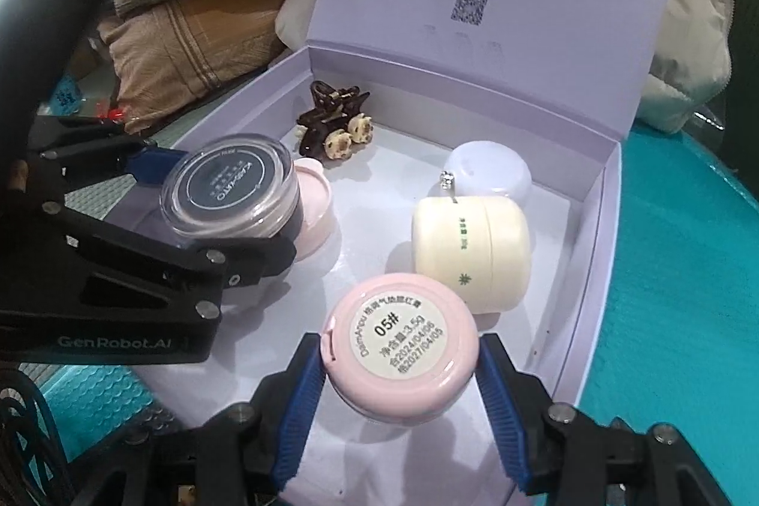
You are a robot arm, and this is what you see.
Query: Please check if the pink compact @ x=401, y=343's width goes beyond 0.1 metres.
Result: no
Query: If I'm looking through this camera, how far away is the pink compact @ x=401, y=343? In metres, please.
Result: 0.105
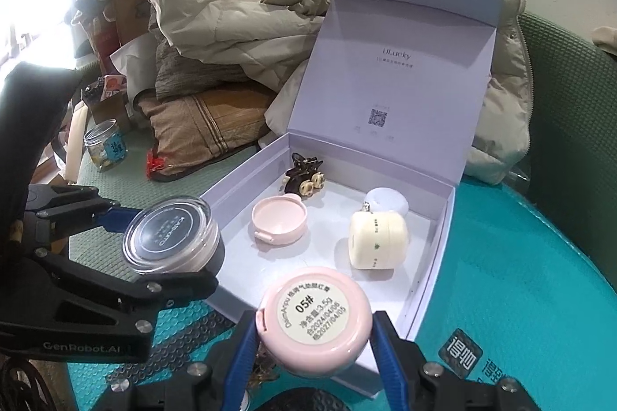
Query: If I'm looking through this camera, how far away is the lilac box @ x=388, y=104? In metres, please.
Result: 0.271
